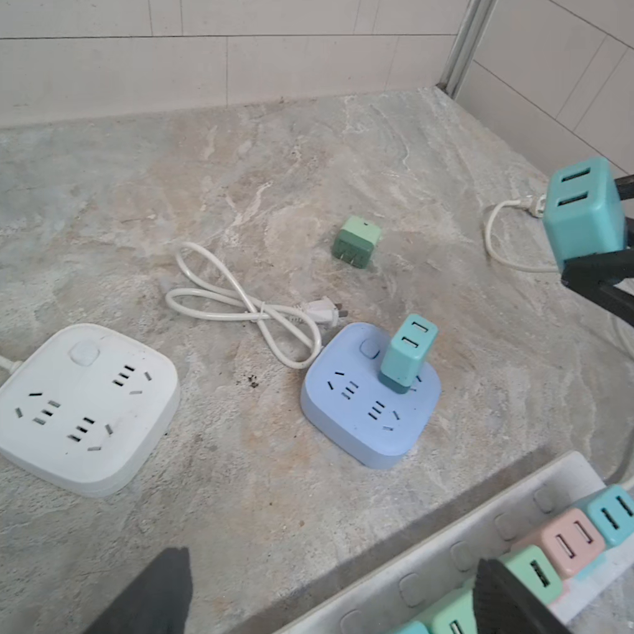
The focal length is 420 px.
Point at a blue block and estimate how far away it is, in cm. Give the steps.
Position in the image: (355, 424)
Endpoints: (319, 356), (421, 432)
Size in the image = sqrt((421 - 319)^2 + (432 - 356)^2) = 127 px
Physical size: about 9.8 cm
Distance from the camera = focal length * physical size / size in the image = 420 * 9.8 / 127 = 32.4 cm
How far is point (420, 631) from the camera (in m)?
0.203
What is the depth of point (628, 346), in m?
0.474
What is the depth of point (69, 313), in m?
0.346
